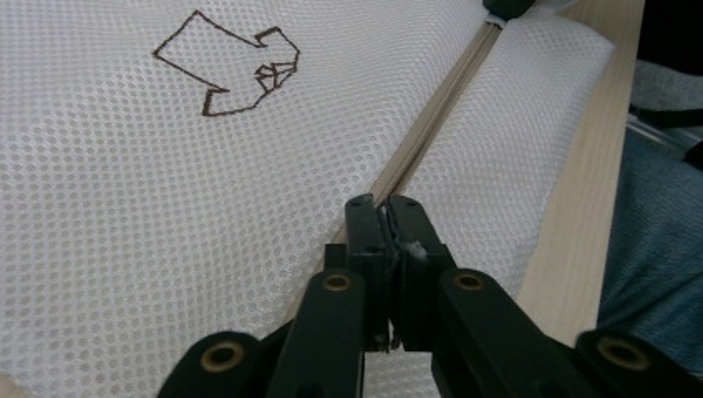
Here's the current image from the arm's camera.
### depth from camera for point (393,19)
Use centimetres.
approx. 21.0 centimetres

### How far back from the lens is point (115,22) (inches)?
approx. 6.8 inches

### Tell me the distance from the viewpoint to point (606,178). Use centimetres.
approx. 19.3 centimetres

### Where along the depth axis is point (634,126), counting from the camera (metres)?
approx. 1.184 metres

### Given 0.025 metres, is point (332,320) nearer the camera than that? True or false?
false

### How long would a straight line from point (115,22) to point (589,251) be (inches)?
approx. 10.0 inches

